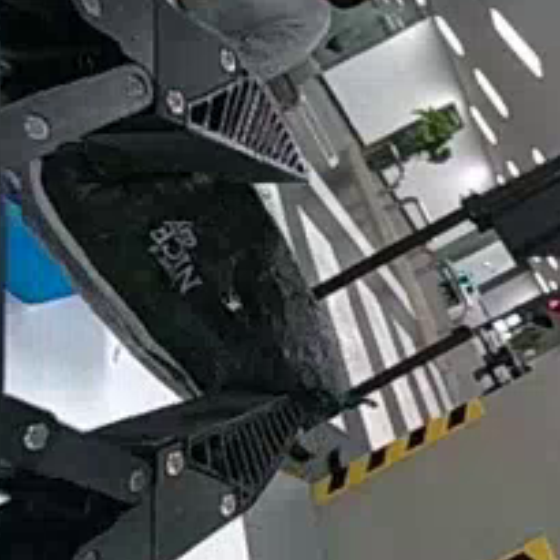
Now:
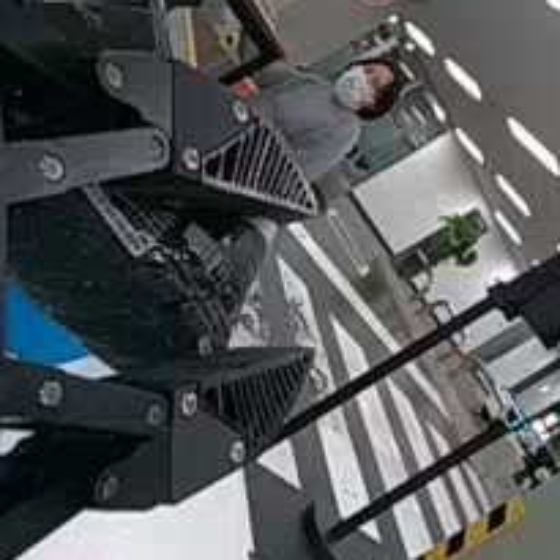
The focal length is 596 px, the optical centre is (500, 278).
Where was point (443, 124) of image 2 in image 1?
[422, 9]
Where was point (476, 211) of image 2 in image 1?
[452, 106]
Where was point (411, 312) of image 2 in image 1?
[380, 207]
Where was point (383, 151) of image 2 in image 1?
[357, 32]
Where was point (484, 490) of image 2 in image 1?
[445, 385]
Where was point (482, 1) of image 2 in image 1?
out of view
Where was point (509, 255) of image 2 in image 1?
[484, 154]
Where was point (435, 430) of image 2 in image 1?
[400, 326]
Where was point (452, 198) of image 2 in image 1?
[427, 89]
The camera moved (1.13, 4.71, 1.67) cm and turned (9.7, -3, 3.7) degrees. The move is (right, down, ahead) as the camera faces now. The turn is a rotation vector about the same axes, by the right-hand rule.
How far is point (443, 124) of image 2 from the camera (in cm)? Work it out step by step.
Match in image 1: (422, 9)
Lens distortion: small
With the camera's turn undone = (422, 9) rotated by (-9.7, 3, -3.7) degrees = (444, 128)
Shift in y = 128 - 124 = 4 px, too small to triangulate
Depth ≈ 934.1 cm
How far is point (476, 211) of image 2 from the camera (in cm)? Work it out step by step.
Match in image 1: (452, 106)
Lens distortion: small
With the camera's turn undone = (452, 106) rotated by (-9.7, 3, -3.7) degrees = (477, 214)
Shift in y = 214 - 211 = 3 px, too small to triangulate
Depth ≈ 926.1 cm
